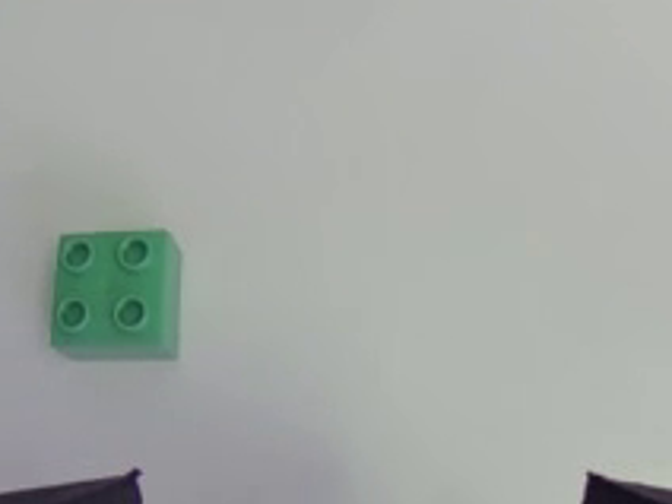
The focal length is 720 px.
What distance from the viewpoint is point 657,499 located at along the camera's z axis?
8.0 centimetres

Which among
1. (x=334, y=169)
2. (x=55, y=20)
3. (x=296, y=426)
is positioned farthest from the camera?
(x=55, y=20)

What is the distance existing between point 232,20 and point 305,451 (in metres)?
0.14

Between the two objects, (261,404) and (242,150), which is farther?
(242,150)

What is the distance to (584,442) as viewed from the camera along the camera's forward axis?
0.615ft

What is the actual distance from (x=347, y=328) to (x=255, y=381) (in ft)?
0.10

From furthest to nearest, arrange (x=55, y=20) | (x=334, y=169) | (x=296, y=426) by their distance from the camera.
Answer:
(x=55, y=20) > (x=334, y=169) > (x=296, y=426)

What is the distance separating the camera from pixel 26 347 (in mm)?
197

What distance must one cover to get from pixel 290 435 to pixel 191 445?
0.03m

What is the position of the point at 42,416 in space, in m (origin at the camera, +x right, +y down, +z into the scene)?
(-0.084, 0.046, 0.190)

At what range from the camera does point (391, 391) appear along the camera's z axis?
193 mm

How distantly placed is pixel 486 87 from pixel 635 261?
0.07 m

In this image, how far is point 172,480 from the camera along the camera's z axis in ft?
0.61

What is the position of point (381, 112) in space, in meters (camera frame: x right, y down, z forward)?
(0.014, -0.043, 0.220)

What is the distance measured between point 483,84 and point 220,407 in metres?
0.13

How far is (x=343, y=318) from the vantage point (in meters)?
0.20

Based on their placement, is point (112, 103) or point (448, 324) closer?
point (448, 324)

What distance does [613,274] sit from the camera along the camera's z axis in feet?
0.67

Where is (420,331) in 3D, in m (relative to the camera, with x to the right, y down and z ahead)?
(0.023, 0.022, 0.198)

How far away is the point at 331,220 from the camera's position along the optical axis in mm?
208

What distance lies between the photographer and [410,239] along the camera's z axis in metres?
0.21

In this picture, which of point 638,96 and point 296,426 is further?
point 638,96

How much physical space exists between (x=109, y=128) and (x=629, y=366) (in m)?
0.17
